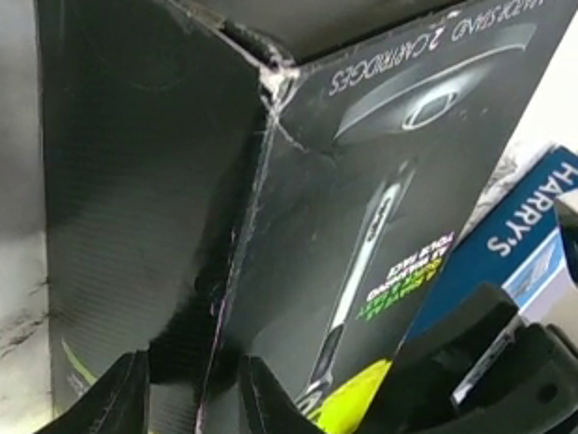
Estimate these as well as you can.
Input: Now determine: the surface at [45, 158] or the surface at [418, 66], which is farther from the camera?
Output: That's the surface at [45, 158].
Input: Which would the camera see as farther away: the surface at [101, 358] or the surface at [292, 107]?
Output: My answer is the surface at [101, 358].
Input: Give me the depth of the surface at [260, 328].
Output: 14 cm from the camera.
